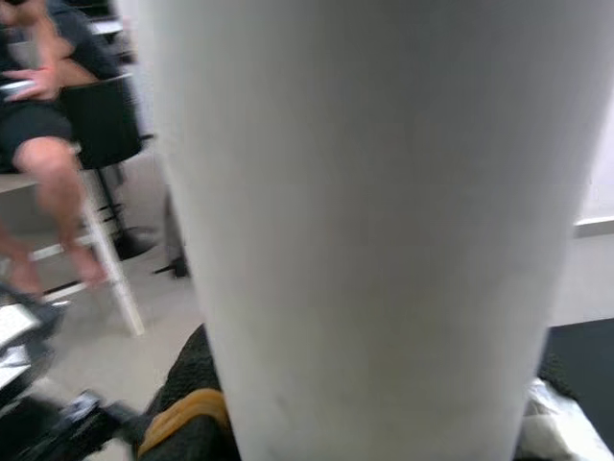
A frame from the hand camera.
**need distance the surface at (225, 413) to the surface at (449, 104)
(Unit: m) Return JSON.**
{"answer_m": 0.061}

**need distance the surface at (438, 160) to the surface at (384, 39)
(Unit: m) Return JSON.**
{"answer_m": 0.013}

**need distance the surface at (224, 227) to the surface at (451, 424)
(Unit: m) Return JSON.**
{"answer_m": 0.048}

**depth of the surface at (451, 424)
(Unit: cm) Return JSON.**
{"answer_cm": 6.1}

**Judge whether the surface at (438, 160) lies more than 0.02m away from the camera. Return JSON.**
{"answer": true}

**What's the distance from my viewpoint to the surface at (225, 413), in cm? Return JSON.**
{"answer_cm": 6.8}

